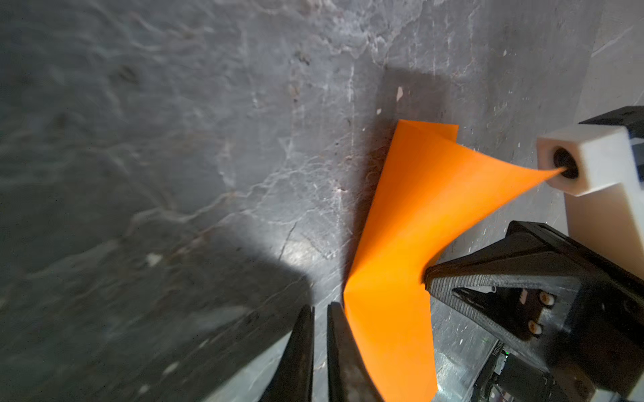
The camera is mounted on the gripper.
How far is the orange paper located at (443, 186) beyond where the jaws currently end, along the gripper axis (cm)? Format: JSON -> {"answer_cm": 3.0}
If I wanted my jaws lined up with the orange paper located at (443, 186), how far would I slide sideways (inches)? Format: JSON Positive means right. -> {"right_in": 2.2}
